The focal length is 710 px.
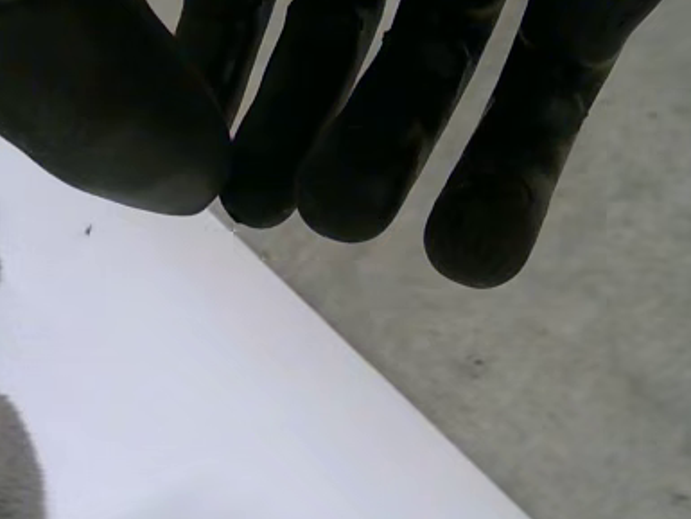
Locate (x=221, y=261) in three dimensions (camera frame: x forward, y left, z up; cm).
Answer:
(70.8, 12.6, -0.2)

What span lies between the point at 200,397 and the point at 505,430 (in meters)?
0.336

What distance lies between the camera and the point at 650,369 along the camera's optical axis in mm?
649

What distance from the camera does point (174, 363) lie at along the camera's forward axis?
0.503 m

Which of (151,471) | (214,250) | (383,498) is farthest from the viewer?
(214,250)

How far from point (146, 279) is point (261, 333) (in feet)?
0.379

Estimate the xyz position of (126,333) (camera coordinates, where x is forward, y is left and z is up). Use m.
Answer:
(0.499, 0.159, -0.053)

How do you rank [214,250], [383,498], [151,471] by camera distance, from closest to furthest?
[151,471] → [383,498] → [214,250]

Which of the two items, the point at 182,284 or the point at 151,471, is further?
the point at 182,284

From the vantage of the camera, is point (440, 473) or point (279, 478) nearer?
point (279, 478)

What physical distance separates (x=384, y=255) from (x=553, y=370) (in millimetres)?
196

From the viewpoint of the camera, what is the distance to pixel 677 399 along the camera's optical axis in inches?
25.25

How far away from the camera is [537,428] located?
2.249ft

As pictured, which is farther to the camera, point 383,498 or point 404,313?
point 404,313

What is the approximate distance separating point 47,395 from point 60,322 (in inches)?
3.12

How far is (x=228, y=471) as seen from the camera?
44.4cm

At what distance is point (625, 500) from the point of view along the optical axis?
65.7 cm

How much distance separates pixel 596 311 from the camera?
66.5cm

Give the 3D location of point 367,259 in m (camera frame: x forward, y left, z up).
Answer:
(0.749, -0.021, 0.000)

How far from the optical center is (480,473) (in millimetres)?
691

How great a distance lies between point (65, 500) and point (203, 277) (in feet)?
1.084

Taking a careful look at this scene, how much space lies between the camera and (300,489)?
18.76 inches

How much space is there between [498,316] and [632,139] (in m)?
0.196
